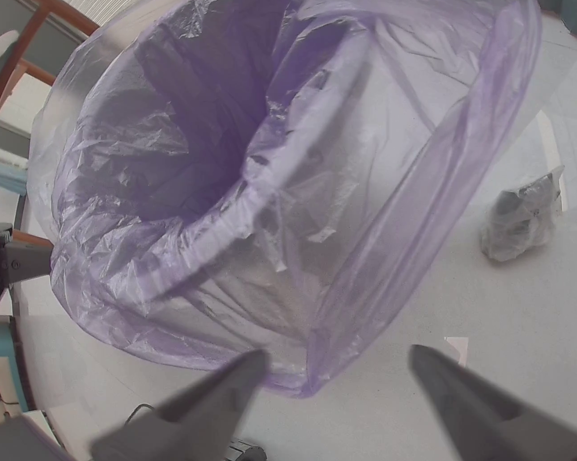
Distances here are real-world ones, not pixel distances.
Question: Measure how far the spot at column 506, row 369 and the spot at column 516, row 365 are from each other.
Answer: 1.4 centimeters

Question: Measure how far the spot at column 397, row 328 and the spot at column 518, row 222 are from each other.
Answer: 17.9 centimeters

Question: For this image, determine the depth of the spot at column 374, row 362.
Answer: 24.5 centimeters

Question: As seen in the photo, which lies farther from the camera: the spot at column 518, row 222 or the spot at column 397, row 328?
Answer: the spot at column 397, row 328

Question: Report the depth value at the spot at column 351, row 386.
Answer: 25.1 centimeters

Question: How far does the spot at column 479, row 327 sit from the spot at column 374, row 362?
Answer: 13.5 centimeters

